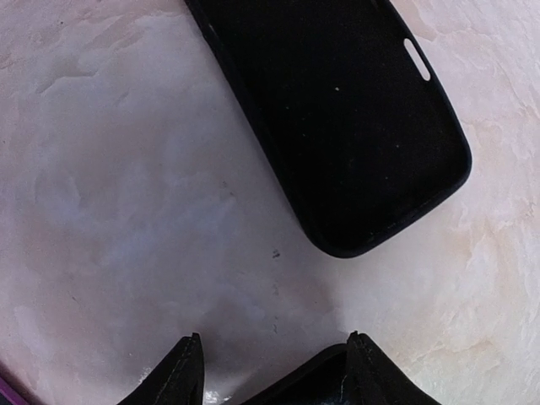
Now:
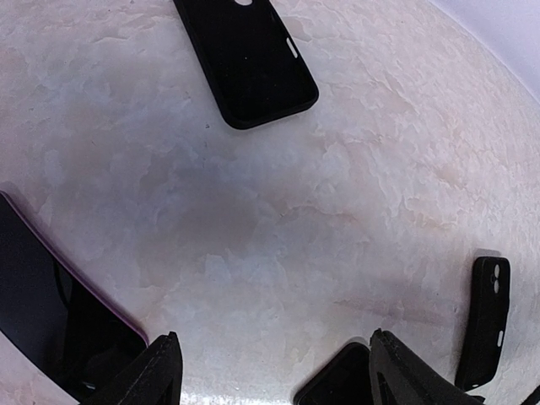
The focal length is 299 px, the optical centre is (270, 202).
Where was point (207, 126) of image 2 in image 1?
[275, 253]
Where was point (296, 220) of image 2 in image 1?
[418, 373]
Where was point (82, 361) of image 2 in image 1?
out of view
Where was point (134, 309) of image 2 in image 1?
out of view
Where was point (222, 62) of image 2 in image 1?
[291, 104]
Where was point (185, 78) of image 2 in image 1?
[217, 148]
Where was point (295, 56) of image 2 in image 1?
[426, 79]
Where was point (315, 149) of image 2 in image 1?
[456, 257]
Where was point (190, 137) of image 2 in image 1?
[245, 282]
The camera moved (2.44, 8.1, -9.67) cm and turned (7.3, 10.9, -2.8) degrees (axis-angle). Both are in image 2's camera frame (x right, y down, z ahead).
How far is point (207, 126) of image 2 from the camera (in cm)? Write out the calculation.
Same point in image 1: (275, 253)
Lens distortion: small
Without the rotation = (275, 253) rotated by (-7.3, -10.9, 2.8) degrees = (213, 293)
Parallax in y = 293 - 126 = 167 px
Pixels from centre = 293 - 202 = 91 px
Depth = (focal length * move down - pixels from centre * move ahead) / parallax = (299 * 8.1 - 91 * (-9.67)) / 167 = (2421.9 - (-879.97)) / 167 = 3301.87 / 167 = 19.8 cm
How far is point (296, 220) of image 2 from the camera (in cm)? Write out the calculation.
Same point in image 1: (418, 373)
Lens distortion: too large to triangulate
Depth: about 20.4 cm
